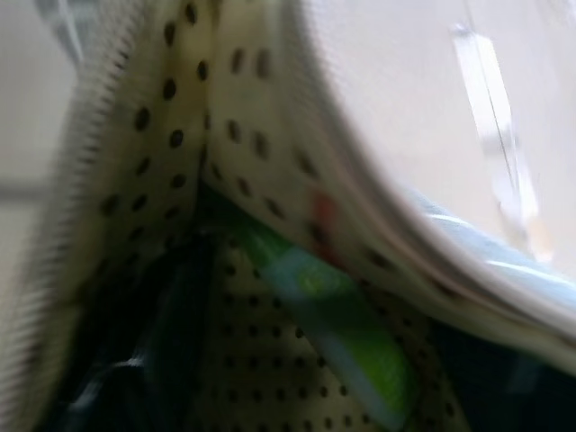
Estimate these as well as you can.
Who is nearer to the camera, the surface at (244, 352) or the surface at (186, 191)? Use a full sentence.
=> Comparing the surface at (244, 352) with the surface at (186, 191), the nearer to the camera is the surface at (186, 191).
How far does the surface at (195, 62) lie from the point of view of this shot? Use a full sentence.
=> Judging by eye, the surface at (195, 62) is 6.2 cm from the camera.
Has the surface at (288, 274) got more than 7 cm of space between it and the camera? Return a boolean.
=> True
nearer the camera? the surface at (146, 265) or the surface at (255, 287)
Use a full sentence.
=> Of the surface at (146, 265) and the surface at (255, 287), the lower depth value goes to the surface at (146, 265).
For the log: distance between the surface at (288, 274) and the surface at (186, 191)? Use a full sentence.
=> The distance from the surface at (288, 274) to the surface at (186, 191) is 3.3 cm.
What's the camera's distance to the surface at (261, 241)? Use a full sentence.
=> The distance between the lens and the surface at (261, 241) is 8.9 cm.
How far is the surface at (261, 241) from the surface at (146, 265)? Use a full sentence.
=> The surface at (261, 241) and the surface at (146, 265) sit about 2.9 cm from each other.
